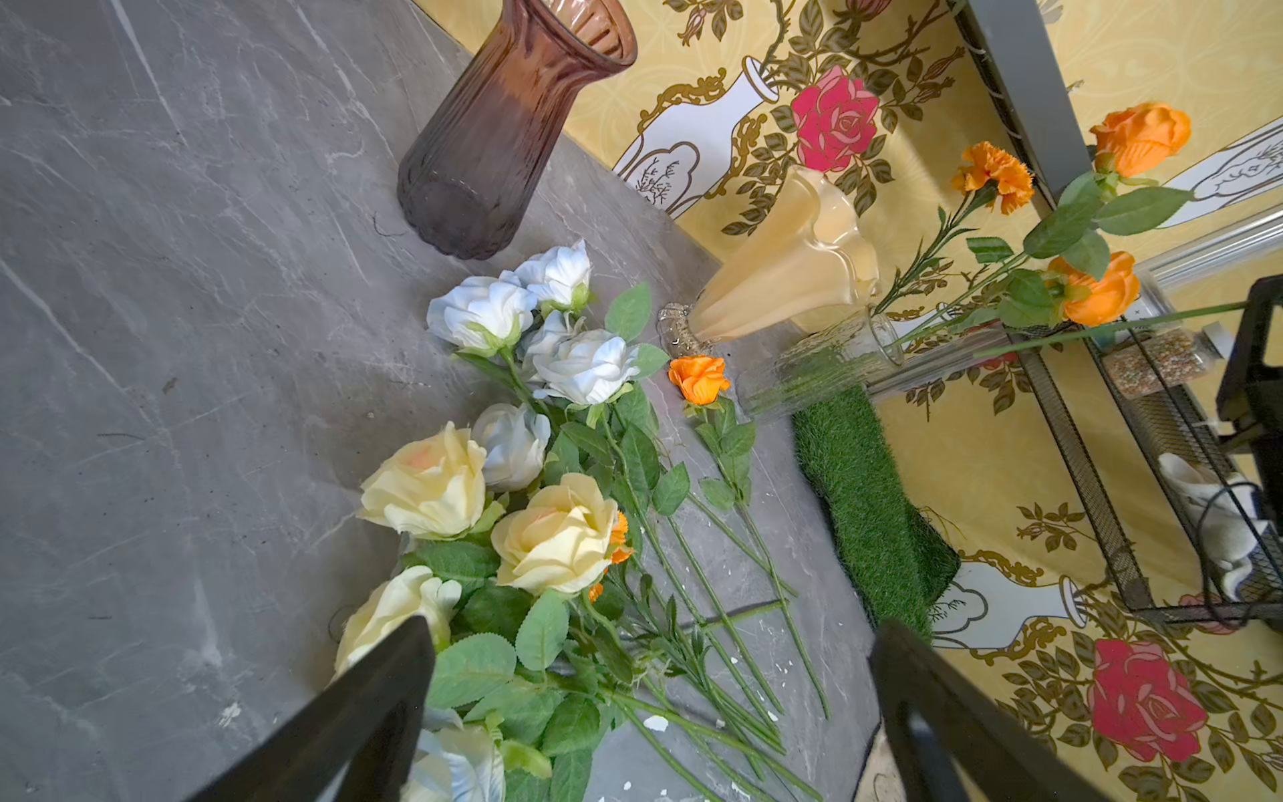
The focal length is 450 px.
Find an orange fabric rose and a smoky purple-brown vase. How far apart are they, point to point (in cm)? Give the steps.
Orange fabric rose: at (1143, 135), depth: about 41.5 cm
Smoky purple-brown vase: at (554, 45), depth: about 26.8 cm
Difference across the image: about 51.8 cm
Depth difference = 41.5 - 26.8 = 14.7 cm
Straight-line distance = sqrt(difference across the image^2 + depth difference^2) = sqrt(51.8^2 + 14.7^2) = 53.8 cm
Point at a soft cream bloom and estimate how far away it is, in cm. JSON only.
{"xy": [425, 491], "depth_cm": 24.2}
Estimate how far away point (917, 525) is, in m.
0.820
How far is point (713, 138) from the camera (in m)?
0.609
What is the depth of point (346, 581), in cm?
27.4
